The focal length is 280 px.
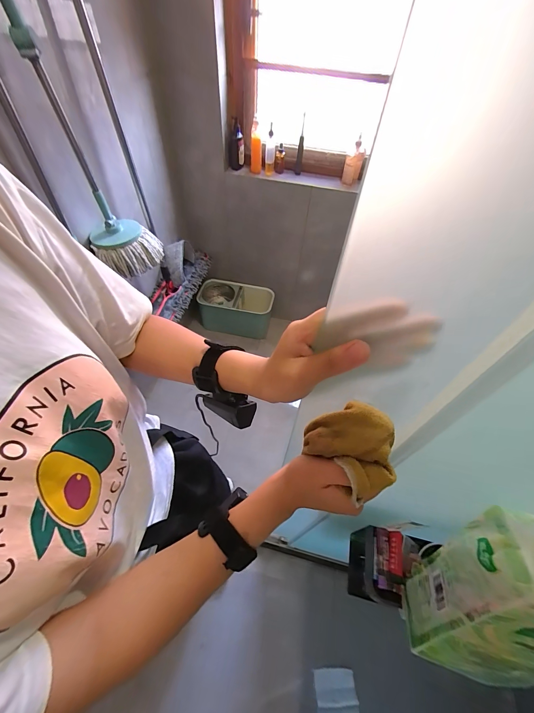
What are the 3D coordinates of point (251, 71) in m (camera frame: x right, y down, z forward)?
(-0.067, -1.200, 1.192)

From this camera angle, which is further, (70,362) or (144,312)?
(144,312)

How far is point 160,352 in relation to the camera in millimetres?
342

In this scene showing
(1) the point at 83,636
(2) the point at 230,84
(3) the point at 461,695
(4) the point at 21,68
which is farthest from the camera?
(2) the point at 230,84

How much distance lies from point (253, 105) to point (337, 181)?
1.579ft

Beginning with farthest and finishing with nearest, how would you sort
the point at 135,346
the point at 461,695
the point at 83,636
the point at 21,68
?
the point at 461,695 → the point at 21,68 → the point at 135,346 → the point at 83,636

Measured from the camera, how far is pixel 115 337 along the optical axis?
1.050 ft

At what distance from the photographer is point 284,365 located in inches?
8.96

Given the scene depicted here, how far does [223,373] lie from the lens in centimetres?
29.6

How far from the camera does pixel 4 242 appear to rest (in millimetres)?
197

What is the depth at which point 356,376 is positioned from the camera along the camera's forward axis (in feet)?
0.778

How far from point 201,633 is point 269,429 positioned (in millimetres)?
850

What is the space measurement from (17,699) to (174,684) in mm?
1269

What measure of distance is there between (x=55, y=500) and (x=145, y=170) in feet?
4.810

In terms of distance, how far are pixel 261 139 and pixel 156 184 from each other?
538mm

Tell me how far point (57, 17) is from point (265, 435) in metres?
1.624

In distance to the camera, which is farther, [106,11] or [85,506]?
[106,11]

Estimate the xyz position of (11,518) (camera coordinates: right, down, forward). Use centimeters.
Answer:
(-16.2, 10.3, 17.9)

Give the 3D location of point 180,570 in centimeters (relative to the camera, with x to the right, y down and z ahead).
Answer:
(-8.2, 20.1, 26.6)

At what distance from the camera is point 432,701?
3.069 feet

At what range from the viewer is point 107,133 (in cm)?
96.6

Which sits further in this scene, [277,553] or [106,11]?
[277,553]

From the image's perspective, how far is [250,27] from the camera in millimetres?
1135
